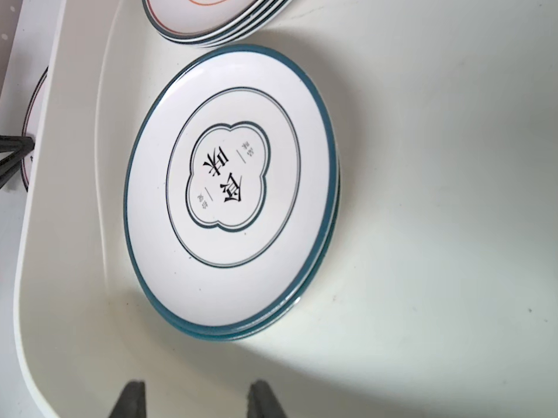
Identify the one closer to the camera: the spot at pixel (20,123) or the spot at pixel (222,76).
spot at pixel (222,76)
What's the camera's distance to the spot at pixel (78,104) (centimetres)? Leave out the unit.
29.1
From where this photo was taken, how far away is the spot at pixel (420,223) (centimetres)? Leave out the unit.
21.9
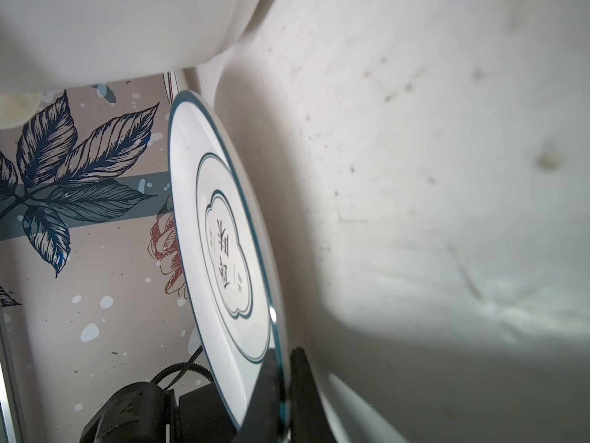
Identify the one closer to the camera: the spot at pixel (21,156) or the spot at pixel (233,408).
spot at pixel (233,408)
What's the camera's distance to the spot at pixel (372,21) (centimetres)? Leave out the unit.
4.2
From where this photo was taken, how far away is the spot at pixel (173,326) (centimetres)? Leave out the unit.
54.9
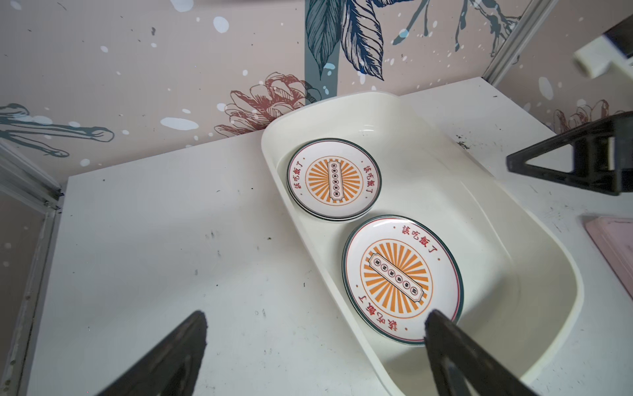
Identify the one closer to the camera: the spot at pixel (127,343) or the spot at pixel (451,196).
spot at pixel (127,343)
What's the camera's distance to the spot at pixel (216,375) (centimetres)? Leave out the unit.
28.5
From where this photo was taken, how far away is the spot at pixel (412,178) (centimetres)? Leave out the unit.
47.5
